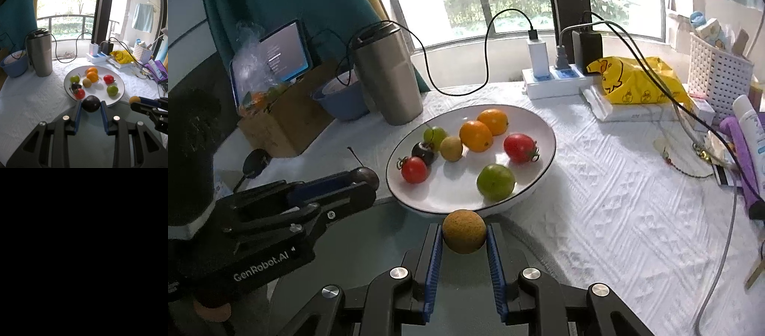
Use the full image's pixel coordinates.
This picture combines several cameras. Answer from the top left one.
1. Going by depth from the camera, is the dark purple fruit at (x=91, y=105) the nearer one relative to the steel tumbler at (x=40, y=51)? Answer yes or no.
Yes
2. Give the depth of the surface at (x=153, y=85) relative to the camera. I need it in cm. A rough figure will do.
It's about 26 centimeters away.
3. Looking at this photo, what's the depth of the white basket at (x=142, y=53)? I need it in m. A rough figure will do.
It's roughly 0.33 meters from the lens.
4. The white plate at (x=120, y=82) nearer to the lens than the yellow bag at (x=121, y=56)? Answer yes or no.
Yes
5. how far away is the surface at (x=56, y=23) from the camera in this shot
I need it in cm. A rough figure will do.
Approximately 126 centimeters.
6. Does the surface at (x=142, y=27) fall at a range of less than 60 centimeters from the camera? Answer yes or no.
No
